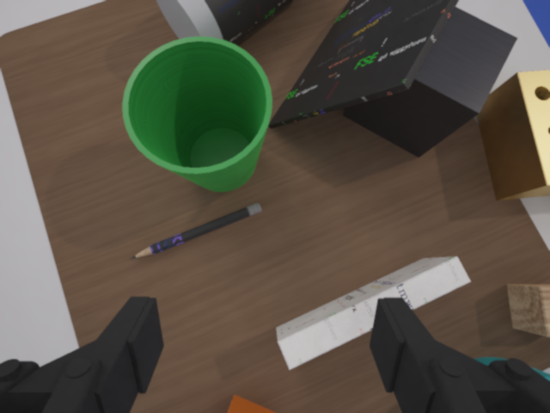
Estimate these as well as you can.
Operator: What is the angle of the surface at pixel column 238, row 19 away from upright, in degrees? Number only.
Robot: 17
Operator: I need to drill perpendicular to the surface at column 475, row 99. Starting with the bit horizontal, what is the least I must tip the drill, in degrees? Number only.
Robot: 90
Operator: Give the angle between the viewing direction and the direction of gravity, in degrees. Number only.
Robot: 11
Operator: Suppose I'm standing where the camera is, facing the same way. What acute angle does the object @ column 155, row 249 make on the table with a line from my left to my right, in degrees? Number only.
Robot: 22
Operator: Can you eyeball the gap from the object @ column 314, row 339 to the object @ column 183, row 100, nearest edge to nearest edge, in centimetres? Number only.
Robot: 10.0
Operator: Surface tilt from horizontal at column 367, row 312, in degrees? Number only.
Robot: 0
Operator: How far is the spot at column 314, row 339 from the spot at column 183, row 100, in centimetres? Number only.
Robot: 17.1
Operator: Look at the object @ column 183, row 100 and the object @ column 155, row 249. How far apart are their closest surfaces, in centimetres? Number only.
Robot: 1.7
